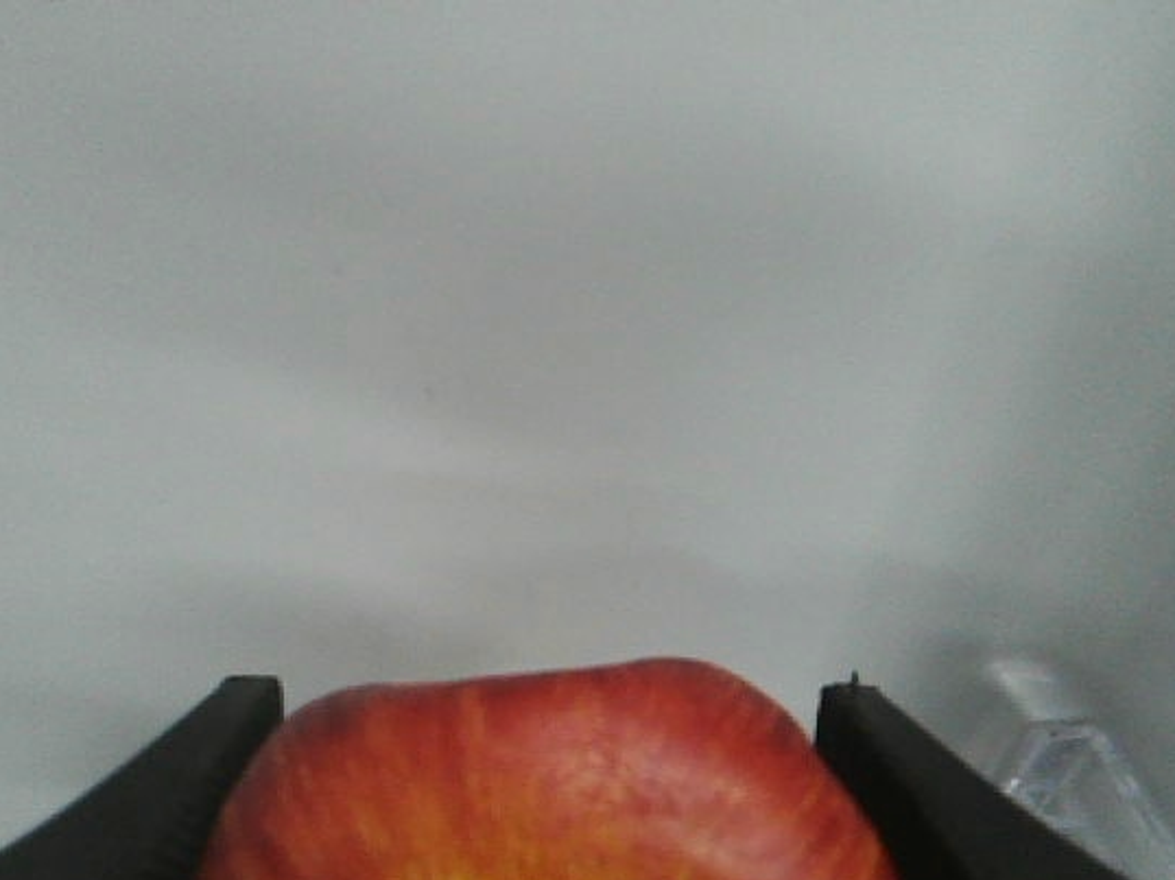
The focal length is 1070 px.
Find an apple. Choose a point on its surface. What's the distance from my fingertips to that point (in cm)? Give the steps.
Where the fingertips would meet: at (559, 762), depth ≈ 12.0 cm
Apple: at (597, 857), depth ≈ 8.8 cm
Ahead = object depth − fingertip depth = 8.8 − 12.0 = -3.2 cm
Right of the fingertips ≈ 0.3 cm
Down from the fingertips ≈ -0.1 cm
Total distance = √(ahead² + right² + down²) = √((-3.2)² + 0.3² + (-0.1)²) = 3.2 cm
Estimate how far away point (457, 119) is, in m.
0.14
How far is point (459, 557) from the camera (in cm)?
17.2
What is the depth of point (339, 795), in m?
0.09
